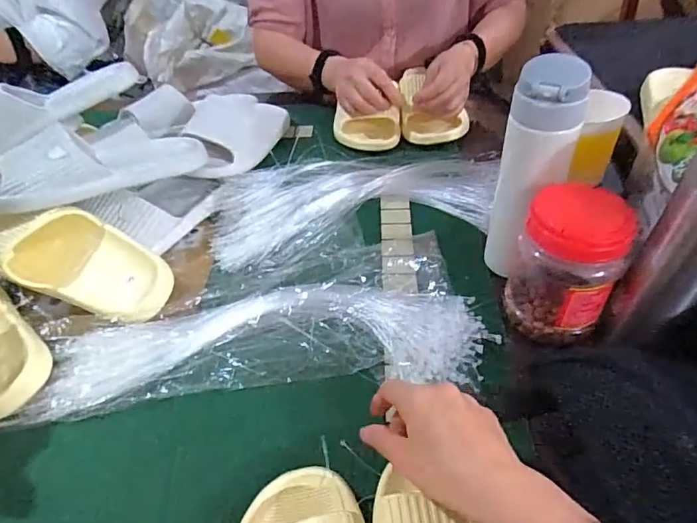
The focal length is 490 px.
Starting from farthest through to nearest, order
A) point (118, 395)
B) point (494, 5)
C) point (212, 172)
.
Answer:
1. point (494, 5)
2. point (212, 172)
3. point (118, 395)

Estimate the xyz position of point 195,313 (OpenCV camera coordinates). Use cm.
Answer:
(-15.8, 5.4, 50.3)

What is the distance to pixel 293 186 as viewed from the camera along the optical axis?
0.653 m

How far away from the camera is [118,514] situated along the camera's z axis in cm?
37.5

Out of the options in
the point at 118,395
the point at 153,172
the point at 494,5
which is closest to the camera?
the point at 118,395

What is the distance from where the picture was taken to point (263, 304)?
0.506 meters

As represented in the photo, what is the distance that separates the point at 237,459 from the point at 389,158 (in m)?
0.458

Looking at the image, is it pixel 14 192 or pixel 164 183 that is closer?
pixel 14 192

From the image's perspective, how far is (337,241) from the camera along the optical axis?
0.590 m

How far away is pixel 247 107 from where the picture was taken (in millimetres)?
690

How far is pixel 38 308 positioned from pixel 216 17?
74.36 inches

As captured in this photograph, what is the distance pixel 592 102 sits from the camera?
48.7 centimetres

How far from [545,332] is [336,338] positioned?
201mm

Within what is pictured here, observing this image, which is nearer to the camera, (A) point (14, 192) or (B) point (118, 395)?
(B) point (118, 395)

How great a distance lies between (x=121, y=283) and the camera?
0.513 m

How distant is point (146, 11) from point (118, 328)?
2145 mm

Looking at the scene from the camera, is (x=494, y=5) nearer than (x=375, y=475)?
No

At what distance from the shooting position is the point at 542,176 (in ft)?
1.500

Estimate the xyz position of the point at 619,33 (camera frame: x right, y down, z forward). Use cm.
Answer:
(52.3, -44.1, 94.1)

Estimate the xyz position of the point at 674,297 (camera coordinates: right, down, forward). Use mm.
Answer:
(281, 31, 420)

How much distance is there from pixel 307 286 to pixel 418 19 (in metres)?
0.578

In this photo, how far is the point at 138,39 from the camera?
7.374ft

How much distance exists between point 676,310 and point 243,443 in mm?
393
